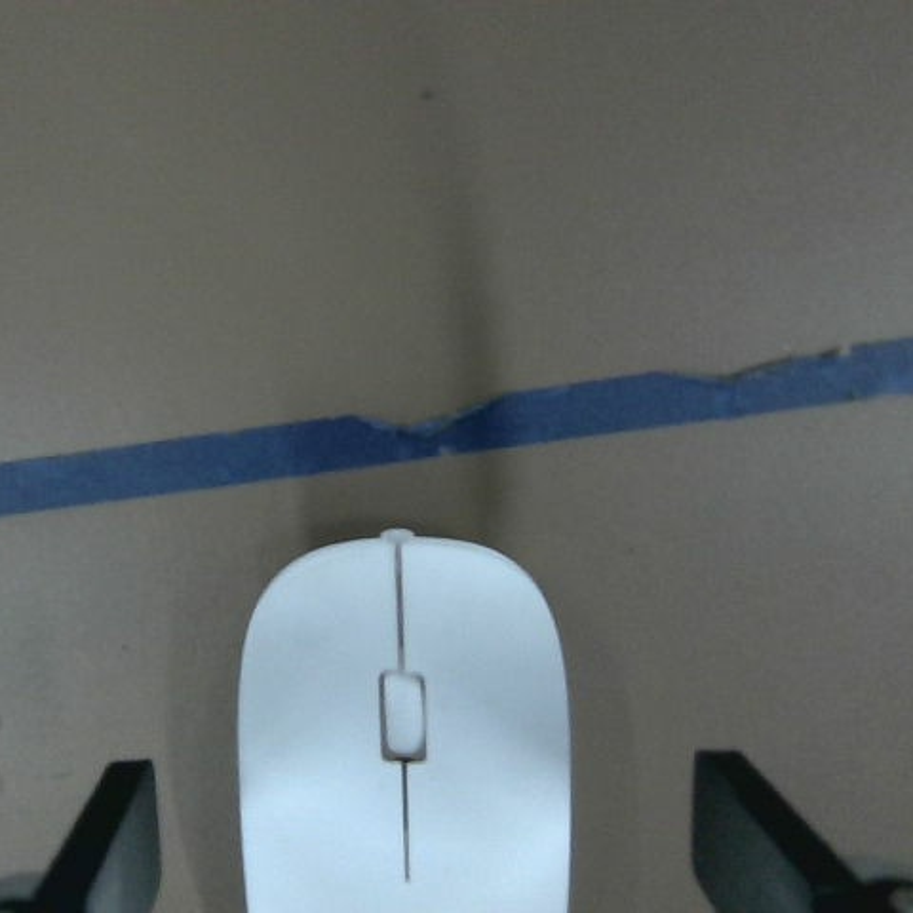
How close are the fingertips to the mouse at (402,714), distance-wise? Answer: 0.019 metres.
